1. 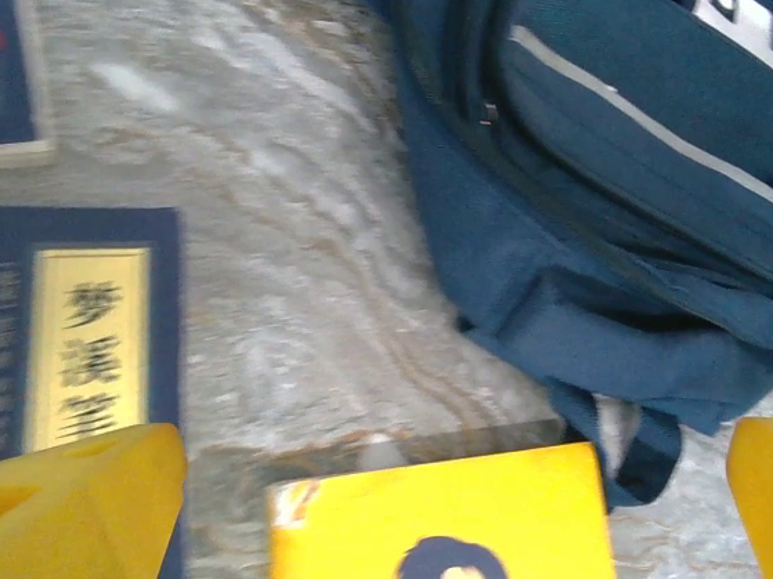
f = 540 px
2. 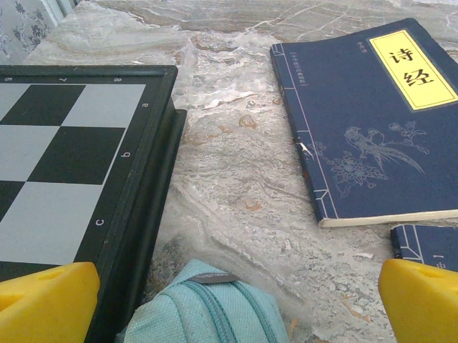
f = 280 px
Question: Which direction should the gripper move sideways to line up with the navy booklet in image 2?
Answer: right

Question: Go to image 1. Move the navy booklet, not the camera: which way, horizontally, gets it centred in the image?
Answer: right

